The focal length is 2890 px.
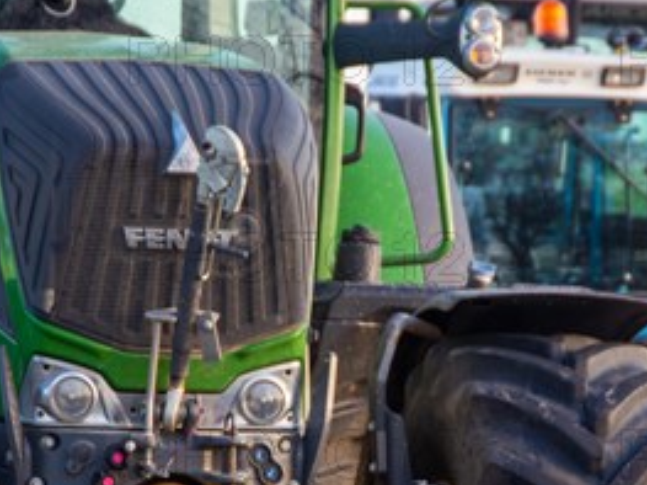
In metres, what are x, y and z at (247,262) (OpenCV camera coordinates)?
(-0.17, 0.05, 6.62)

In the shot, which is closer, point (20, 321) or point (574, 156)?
point (20, 321)

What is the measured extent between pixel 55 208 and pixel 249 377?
586 millimetres

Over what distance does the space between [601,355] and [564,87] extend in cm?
1121

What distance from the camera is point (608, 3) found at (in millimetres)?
20981

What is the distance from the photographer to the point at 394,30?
7.58m

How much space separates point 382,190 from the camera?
8201 millimetres

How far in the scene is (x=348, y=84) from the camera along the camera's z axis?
8094mm

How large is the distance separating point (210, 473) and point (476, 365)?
2.39ft

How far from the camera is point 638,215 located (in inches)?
698

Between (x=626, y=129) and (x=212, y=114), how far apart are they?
1148 cm

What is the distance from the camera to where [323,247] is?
299 inches

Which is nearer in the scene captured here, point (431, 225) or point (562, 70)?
point (431, 225)

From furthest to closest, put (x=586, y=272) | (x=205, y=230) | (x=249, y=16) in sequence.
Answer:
(x=586, y=272), (x=249, y=16), (x=205, y=230)

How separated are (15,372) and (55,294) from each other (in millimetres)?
212

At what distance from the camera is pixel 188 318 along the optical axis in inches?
252

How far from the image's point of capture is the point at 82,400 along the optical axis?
21.3ft

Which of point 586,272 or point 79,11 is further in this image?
point 586,272

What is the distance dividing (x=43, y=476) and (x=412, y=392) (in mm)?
1077

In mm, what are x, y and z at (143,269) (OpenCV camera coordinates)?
(-405, 61, 6532)

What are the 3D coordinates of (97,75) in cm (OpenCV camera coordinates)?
(-53, -39, 677)

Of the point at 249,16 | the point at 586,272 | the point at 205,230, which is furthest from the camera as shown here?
the point at 586,272

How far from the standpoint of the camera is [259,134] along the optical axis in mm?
6622
